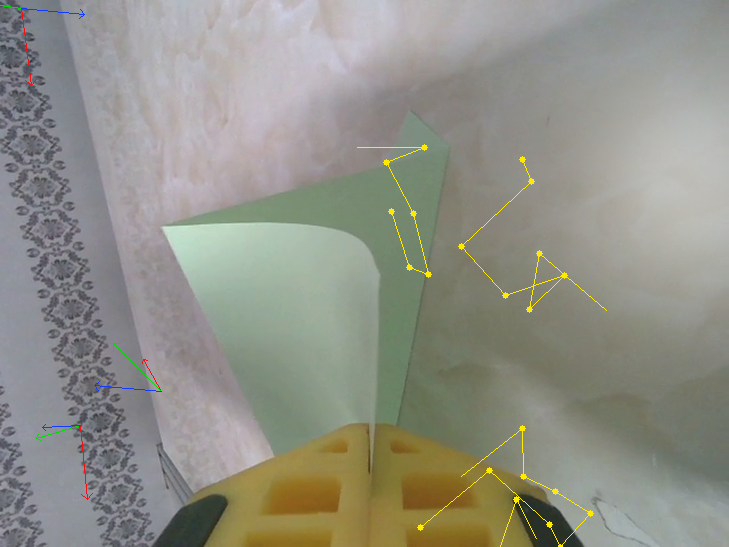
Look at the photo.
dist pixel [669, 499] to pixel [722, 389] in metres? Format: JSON {"answer_m": 0.027}
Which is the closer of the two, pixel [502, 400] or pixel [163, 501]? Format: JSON {"answer": "pixel [502, 400]"}
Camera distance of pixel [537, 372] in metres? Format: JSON {"answer_m": 0.106}
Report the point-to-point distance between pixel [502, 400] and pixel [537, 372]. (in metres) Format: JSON {"answer_m": 0.015}
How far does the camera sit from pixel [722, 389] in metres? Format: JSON {"answer_m": 0.076}
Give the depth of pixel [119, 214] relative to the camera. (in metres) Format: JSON {"answer_m": 0.554}
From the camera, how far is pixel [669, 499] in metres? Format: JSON {"answer_m": 0.087}
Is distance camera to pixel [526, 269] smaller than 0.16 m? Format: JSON {"answer": true}
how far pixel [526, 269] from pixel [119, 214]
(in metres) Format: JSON {"answer_m": 0.572}
